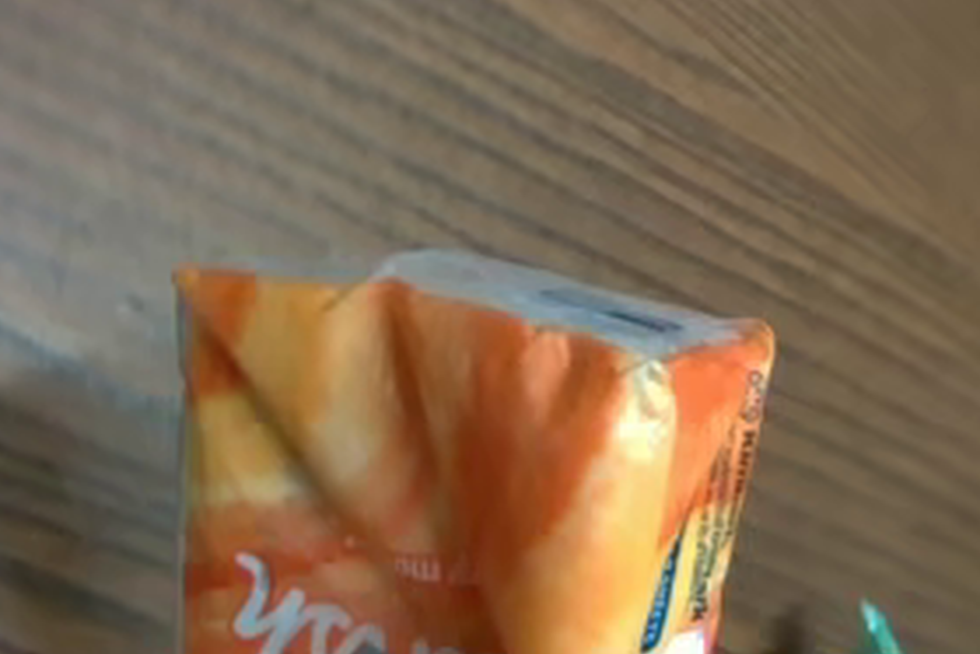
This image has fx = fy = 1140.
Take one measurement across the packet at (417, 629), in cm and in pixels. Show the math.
True span: about 4.6 cm
Endpoints: (185, 626), (713, 635)
Span in the image = sqrt((713 - 185)^2 + (635 - 626)^2) = 528 px
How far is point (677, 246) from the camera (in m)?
0.253
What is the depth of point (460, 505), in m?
0.091
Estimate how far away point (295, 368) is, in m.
0.093
